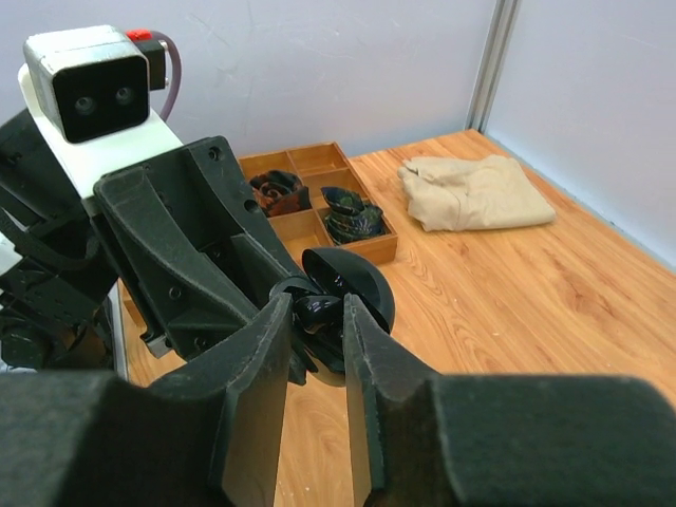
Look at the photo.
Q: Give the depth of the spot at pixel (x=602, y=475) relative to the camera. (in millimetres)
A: Maybe 30 millimetres.
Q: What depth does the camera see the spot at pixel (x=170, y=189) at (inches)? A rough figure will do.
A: 8 inches from the camera.
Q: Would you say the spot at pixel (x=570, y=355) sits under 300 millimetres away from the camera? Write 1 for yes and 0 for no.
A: 0
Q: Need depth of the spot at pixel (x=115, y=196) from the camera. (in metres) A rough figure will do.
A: Roughly 0.18 metres.
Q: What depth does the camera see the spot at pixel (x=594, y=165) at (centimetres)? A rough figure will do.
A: About 67 centimetres.
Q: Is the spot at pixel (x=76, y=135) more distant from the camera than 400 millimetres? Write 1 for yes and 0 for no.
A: 0
